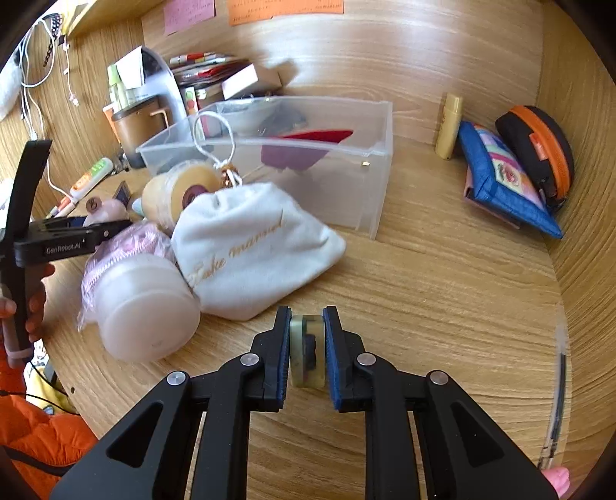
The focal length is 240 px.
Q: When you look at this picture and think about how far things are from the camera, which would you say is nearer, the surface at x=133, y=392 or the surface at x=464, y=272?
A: surface at x=133, y=392
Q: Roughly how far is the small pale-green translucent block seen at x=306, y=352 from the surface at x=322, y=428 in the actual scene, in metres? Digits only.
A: 0.053
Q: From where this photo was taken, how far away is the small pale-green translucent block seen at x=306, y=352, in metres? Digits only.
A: 0.096
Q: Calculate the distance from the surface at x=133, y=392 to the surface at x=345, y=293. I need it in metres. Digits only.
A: 0.167
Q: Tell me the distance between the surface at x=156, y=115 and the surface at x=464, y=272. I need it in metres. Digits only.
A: 0.463
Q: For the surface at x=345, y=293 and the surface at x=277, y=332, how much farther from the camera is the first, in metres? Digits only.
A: 0.068
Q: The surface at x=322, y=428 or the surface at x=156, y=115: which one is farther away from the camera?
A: surface at x=156, y=115
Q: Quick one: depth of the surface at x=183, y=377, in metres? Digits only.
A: 0.063
